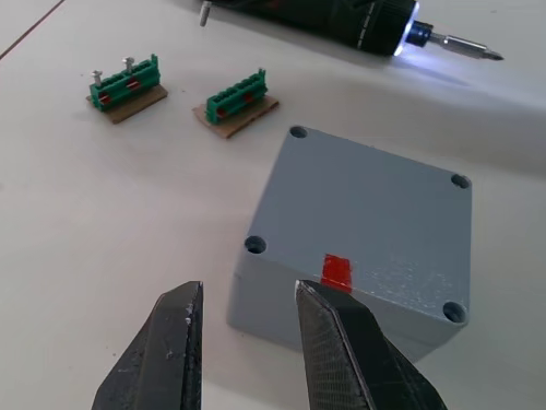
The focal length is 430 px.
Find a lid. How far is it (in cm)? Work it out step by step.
Location: (371, 207)
Endpoints: (265, 190), (470, 269)
Span in the image = √((470 − 265)² + (269 − 190)²) = 220 px
Real span ≈ 7.5 cm
Distance = focal length × real span / span in the image = 430 × 7.5 / 220 = 14.7 cm
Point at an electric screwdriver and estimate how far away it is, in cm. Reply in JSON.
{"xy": [329, 22], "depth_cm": 30.5}
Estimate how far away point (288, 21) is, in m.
0.32
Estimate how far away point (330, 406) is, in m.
0.07
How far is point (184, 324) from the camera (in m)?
0.07
